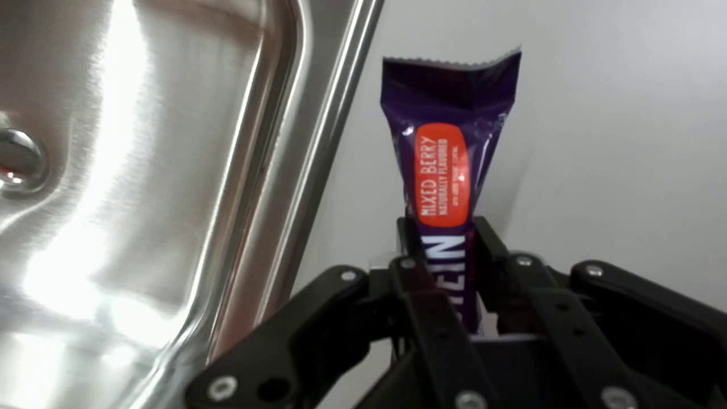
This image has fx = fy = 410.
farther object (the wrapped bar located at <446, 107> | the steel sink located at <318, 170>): The steel sink
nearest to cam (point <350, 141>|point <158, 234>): Point <350, 141>
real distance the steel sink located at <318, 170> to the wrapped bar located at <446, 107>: 9.9 cm
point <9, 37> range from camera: 29.7 cm
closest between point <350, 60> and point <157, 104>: Point <350, 60>
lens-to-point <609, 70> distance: 22.4 cm
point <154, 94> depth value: 30.8 cm
